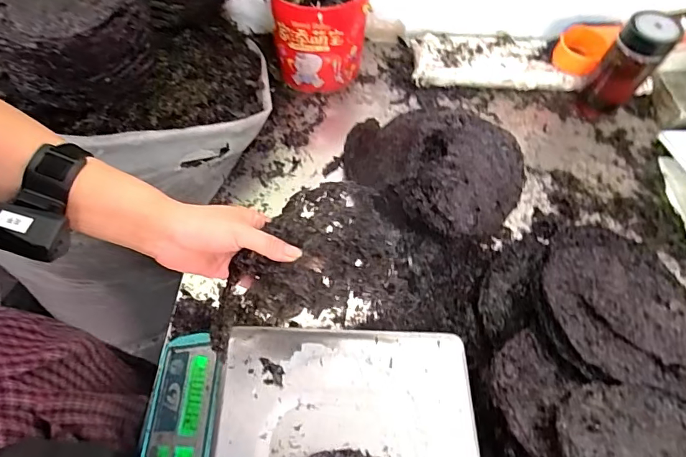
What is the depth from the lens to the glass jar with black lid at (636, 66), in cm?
74.0
